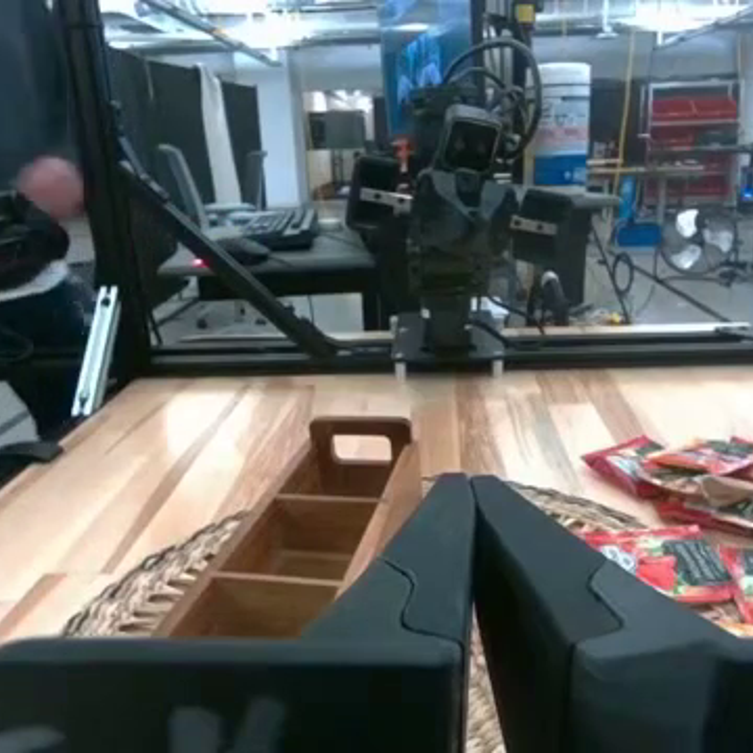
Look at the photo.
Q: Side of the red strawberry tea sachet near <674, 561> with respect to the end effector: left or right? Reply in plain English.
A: To line up with the red strawberry tea sachet near <674, 561>, the gripper must shift right.
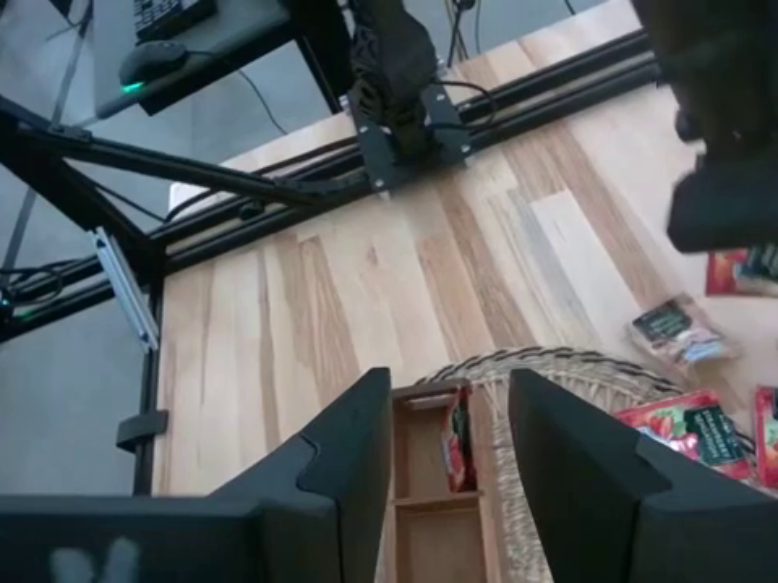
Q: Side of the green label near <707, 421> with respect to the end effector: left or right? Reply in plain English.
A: To line up with the green label near <707, 421>, the gripper must shift right.
